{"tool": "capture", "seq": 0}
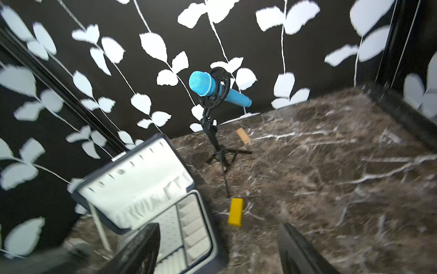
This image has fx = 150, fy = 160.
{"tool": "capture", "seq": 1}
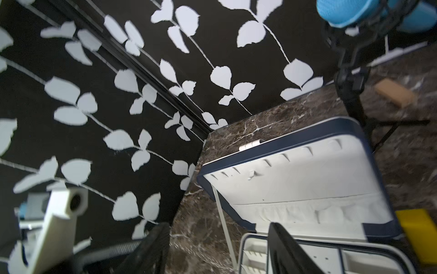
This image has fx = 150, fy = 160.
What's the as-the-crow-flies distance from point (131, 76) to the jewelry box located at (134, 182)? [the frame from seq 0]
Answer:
approx. 44.1 centimeters
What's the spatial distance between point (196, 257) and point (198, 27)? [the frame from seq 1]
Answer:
approx. 67.4 centimeters
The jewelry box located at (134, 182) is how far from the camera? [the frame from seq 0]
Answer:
approx. 36.6 centimeters
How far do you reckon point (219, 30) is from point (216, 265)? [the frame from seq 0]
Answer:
approx. 57.4 centimeters
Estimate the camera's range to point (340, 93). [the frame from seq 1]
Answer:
approx. 21.3 centimeters
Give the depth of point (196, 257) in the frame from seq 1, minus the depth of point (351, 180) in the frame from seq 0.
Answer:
13.3 centimeters
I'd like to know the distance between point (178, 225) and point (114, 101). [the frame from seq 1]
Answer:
approx. 54.4 centimeters
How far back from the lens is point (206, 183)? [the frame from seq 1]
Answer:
approx. 30.2 centimeters
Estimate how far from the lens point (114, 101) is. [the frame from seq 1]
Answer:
approx. 63.2 centimeters
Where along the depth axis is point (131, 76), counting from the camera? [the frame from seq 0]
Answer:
approx. 61.4 centimeters
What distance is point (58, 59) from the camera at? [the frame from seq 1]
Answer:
approx. 54.3 centimeters
